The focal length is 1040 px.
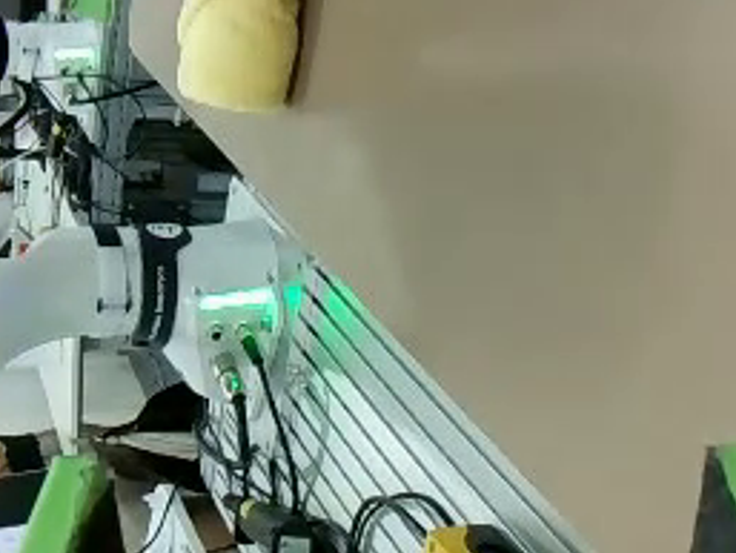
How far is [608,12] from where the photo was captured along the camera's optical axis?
15.63 inches

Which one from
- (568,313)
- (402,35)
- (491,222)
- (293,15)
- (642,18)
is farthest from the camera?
(293,15)

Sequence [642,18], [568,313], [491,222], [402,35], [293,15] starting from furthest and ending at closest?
[293,15] → [402,35] → [491,222] → [568,313] → [642,18]

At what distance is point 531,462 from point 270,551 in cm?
64.3

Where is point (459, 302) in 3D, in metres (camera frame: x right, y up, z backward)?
(0.044, -0.013, -0.503)

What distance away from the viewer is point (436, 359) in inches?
20.57

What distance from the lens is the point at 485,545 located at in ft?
2.346

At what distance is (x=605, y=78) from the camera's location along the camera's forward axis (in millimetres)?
400

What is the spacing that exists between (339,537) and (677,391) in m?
0.640

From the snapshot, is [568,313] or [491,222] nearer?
[568,313]

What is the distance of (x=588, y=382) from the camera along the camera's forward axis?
0.412 meters

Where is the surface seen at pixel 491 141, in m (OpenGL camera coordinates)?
(0.056, 0.062, -0.474)

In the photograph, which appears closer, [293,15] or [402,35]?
[402,35]

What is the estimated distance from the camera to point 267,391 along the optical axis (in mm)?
1056

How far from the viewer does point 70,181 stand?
2286 mm

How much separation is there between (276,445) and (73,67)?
47.40 inches

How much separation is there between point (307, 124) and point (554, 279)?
11.13 inches

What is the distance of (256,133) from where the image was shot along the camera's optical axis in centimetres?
75.8

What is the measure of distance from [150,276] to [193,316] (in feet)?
0.194

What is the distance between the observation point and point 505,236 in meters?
0.465

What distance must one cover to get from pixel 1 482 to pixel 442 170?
1.095 metres

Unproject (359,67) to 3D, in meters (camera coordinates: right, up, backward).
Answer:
(-0.006, 0.122, -0.600)
